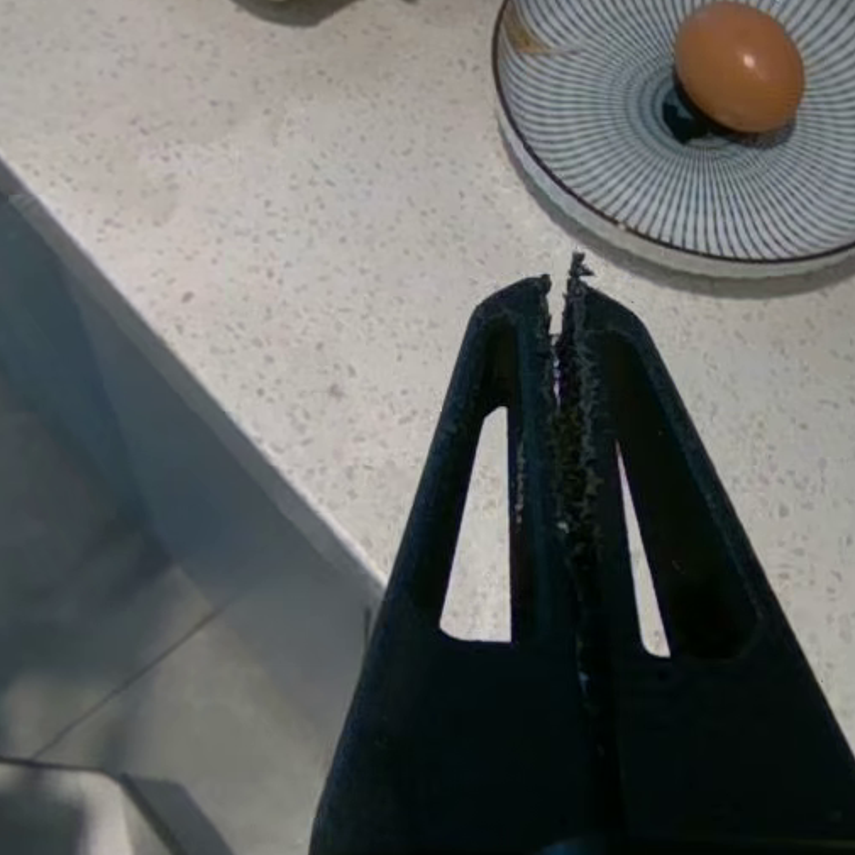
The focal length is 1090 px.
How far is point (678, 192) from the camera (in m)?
0.42
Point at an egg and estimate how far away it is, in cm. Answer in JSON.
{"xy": [739, 63], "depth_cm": 41.3}
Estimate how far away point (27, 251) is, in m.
0.44
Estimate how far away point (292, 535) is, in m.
0.38
